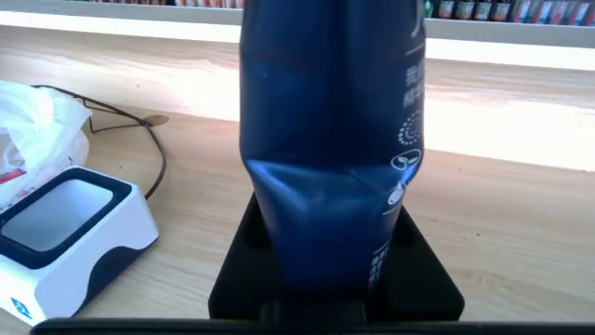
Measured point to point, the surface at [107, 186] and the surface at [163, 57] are 30.9 cm apart.
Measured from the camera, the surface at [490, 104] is 39.1 cm away.
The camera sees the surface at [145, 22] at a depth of 35.2 cm.
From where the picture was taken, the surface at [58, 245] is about 23.2 cm away.
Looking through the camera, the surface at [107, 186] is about 27.7 cm away.
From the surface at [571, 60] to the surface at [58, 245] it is 43.3 cm.
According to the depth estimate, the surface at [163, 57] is 50.7 cm from the camera.
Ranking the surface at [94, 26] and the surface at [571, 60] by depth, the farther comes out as the surface at [94, 26].
